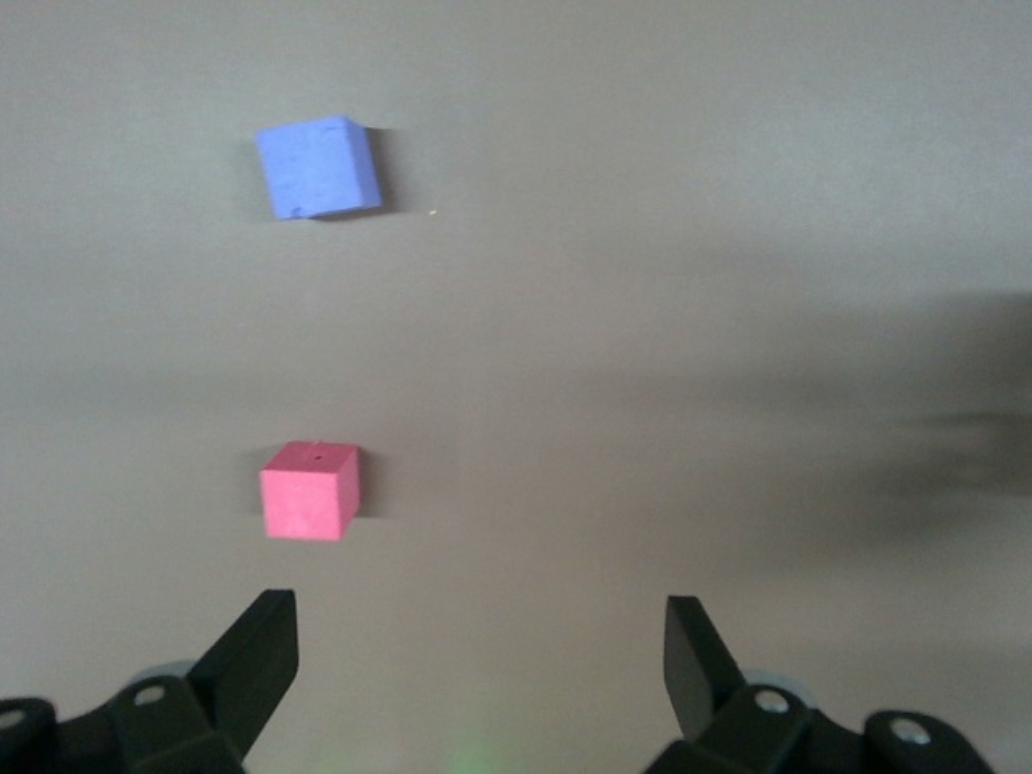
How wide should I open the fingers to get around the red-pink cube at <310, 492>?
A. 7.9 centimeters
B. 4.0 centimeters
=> A.
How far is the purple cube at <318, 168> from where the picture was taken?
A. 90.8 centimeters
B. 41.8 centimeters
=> B.
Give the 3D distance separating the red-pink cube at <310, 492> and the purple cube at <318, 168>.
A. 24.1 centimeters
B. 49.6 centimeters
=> A.
